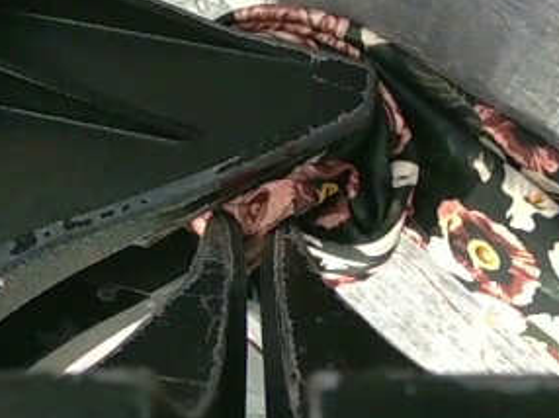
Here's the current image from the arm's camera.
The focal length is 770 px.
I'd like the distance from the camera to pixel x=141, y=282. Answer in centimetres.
15.5cm

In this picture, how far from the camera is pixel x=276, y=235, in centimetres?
13.1cm

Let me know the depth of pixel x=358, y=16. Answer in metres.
0.145m

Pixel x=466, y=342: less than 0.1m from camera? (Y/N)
N

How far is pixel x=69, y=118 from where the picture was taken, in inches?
5.4in

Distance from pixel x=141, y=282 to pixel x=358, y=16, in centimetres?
6.8cm

